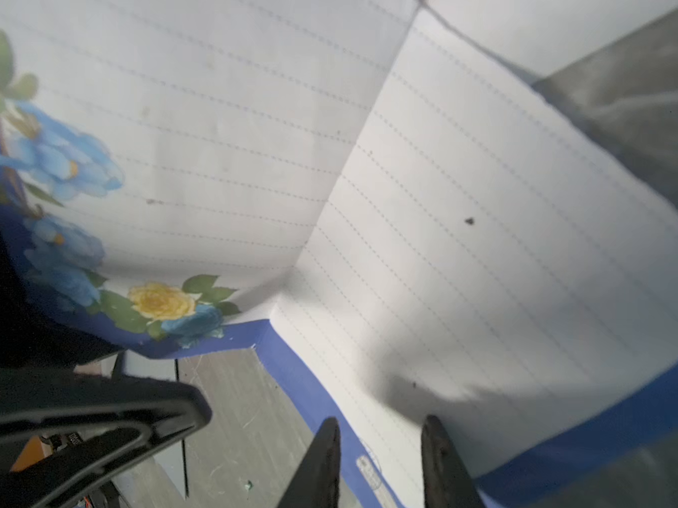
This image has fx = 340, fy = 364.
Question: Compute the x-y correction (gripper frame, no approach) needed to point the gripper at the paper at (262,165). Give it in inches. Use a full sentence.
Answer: To line the gripper up with the paper at (262,165) in its own frame, it should move 1.2in left and 2.6in up.

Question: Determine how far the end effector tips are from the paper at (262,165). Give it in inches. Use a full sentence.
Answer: Measured from the fingertips, the paper at (262,165) is 3.0in away.

